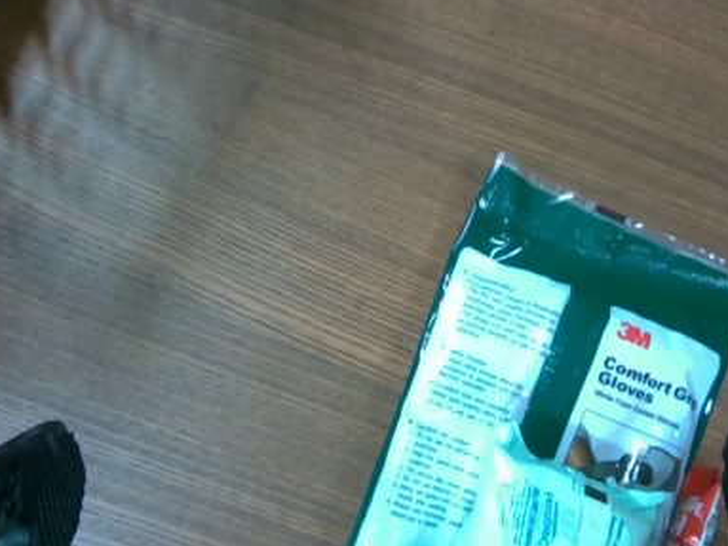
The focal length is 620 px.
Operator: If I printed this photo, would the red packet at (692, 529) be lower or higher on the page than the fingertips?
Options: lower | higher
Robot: lower
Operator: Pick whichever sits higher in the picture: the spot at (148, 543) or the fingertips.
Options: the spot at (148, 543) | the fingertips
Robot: the fingertips
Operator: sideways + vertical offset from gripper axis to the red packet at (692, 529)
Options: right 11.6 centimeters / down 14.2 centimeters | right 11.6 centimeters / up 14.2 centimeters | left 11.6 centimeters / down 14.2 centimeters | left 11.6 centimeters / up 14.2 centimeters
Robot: right 11.6 centimeters / down 14.2 centimeters
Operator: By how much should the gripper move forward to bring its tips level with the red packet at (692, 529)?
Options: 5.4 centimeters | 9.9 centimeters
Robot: 9.9 centimeters
